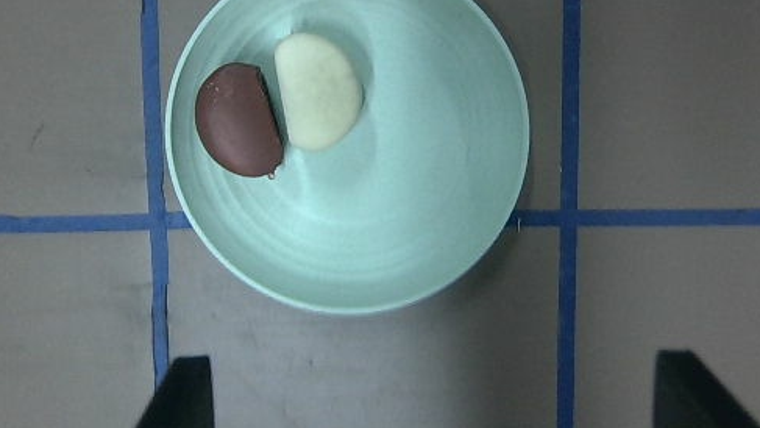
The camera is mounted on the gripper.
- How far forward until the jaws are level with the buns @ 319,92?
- 0.229 m
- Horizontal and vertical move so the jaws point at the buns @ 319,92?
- Left: 0.041 m / up: 0.044 m
